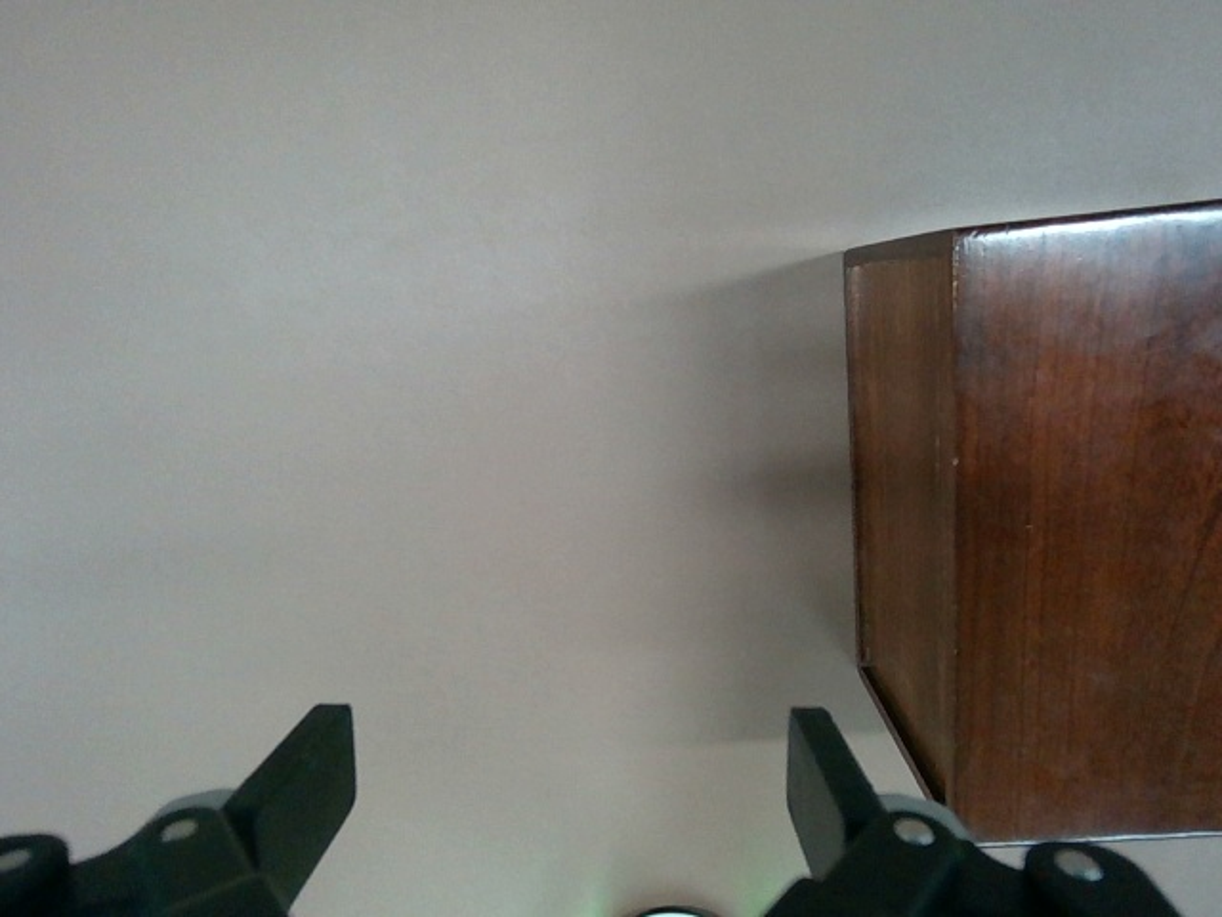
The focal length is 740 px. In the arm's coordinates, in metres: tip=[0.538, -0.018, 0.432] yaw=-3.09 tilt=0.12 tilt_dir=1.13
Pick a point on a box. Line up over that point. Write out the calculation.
Box: at (1070, 518)
Spot straight below the gripper: (635, 438)
Error right in the picture ≈ 0.230 m
Error up in the picture ≈ -0.010 m
Picture right, in the arm's axes = (cos(yaw), sin(yaw)) = (cos(-3.09), sin(-3.09)) = (-0.999, -0.052)
Picture up, in the arm's axes = (-sin(yaw), cos(yaw)) = (0.052, -0.999)
Move = error right × picture right + error up × picture up = 0.230 × (-0.999, -0.052) + (-0.010) × (0.052, -0.999) = (-0.230, -0.002) m
New position = tip + move = (0.538, -0.018) + (-0.230, -0.002) = (0.308, -0.020) m
Length of the move = √((-0.230)² + (-0.002)²) = 0.230 m
Lined up before moving (within 0.02 m)? 0.230 ≥ 0.02, so no
